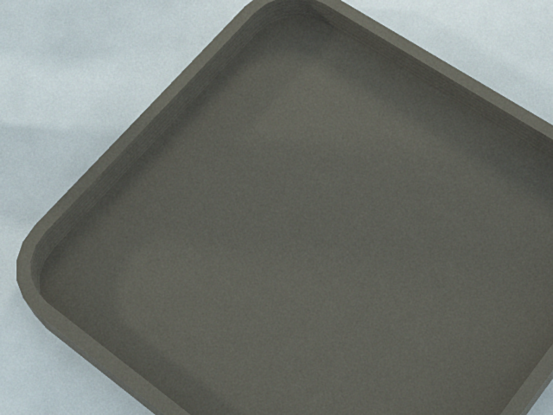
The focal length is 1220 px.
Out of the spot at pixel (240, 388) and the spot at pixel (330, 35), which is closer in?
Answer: spot at pixel (240, 388)
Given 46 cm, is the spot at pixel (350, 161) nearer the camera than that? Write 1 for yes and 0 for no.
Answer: 0
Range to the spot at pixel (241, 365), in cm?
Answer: 58.3
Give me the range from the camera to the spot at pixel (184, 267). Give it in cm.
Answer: 60.9
